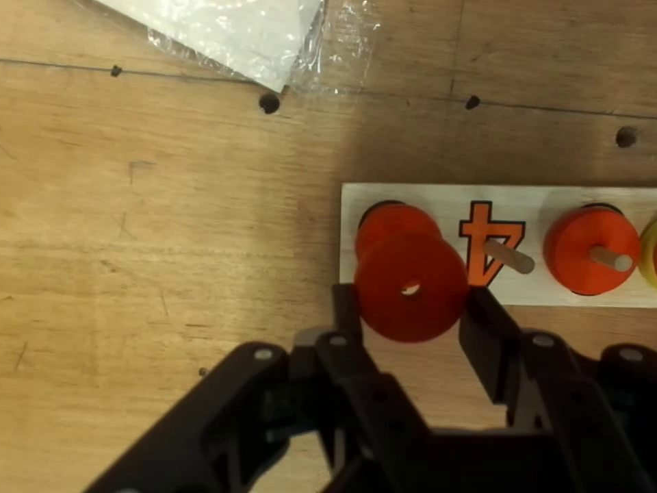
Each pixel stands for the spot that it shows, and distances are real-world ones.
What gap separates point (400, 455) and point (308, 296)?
0.16 m

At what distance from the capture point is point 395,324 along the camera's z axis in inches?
6.37

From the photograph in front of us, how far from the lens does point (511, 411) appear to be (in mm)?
130

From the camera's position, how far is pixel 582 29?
21.7 centimetres

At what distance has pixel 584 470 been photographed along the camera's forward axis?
7.6 centimetres

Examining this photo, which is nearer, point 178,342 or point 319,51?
point 319,51

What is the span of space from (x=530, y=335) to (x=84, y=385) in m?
0.22

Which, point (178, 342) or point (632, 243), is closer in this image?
point (632, 243)

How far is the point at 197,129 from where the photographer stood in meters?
0.23

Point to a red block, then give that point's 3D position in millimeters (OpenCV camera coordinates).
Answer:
(412, 312), at (27, 21, 161)

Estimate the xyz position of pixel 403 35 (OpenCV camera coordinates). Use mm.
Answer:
(32, -91, 218)

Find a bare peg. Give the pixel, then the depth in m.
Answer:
(513,259), 0.196 m

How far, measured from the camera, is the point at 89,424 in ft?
0.83

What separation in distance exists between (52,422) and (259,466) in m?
0.19

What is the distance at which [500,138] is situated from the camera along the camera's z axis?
8.88 inches

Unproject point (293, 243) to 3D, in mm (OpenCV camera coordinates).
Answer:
(-17, -1, 235)

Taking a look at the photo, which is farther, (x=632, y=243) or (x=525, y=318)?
(x=525, y=318)

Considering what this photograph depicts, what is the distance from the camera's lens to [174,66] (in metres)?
0.22

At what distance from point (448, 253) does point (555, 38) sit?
0.12 m
